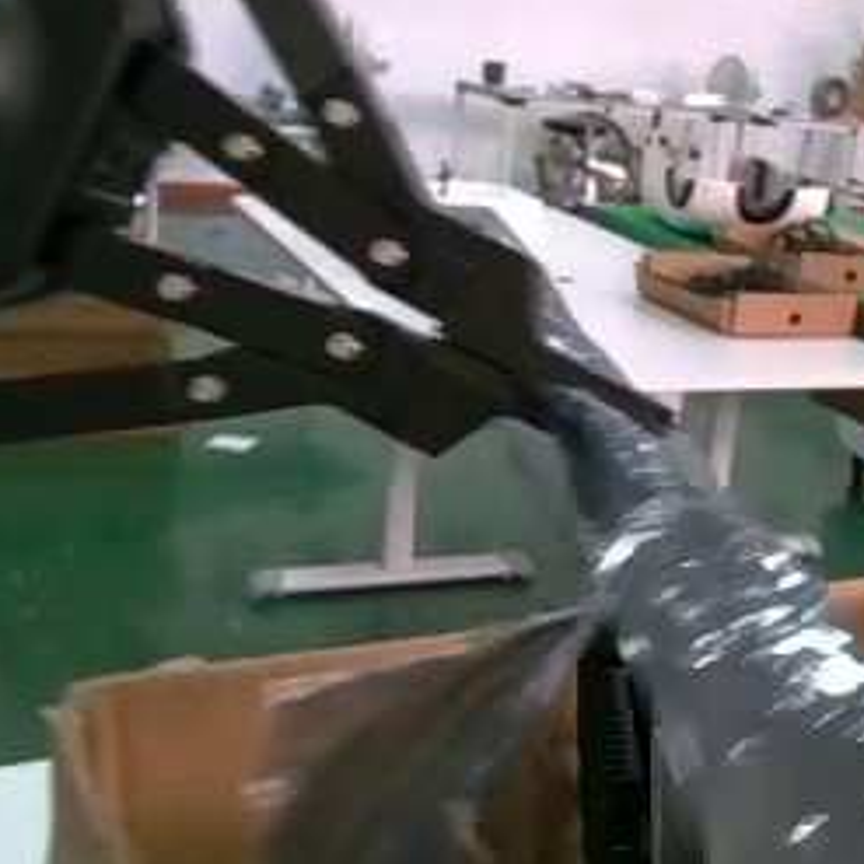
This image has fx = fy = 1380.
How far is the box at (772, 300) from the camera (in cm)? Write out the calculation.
Real size: about 28.1 cm
Edges: (636, 281), (855, 312)
Size in pixels = sqrt((855 - 636)^2 + (312 - 281)^2) = 221 px
Depth = focal length * real size / size in pixels = 1380 * 28.1 / 221 = 175.5 cm
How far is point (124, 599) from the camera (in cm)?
247.8
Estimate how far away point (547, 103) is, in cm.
596.3
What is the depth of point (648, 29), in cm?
652.9
